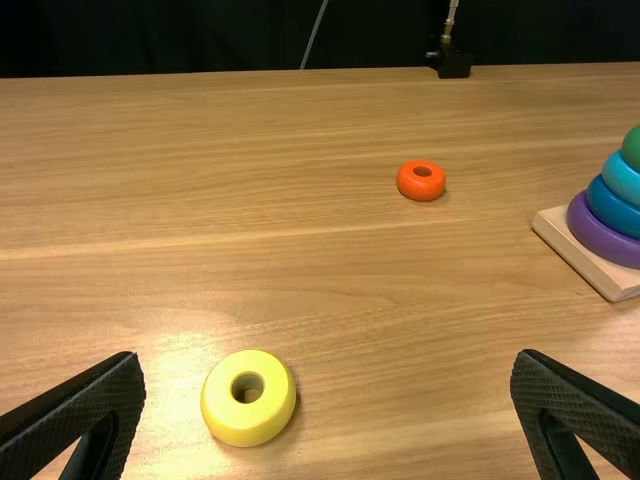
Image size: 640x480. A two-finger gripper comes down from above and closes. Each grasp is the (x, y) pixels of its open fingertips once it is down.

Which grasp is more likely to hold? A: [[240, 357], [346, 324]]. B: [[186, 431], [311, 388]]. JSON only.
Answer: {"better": "B", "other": "finger_hits_object"}

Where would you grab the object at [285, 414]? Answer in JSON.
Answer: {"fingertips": [[181, 427], [313, 383]]}

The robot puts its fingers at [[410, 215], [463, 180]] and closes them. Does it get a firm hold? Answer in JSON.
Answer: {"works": false, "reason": "slips"}

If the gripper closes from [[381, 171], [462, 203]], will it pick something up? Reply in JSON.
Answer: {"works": true}

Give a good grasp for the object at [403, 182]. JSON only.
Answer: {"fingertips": [[384, 179], [455, 193]]}

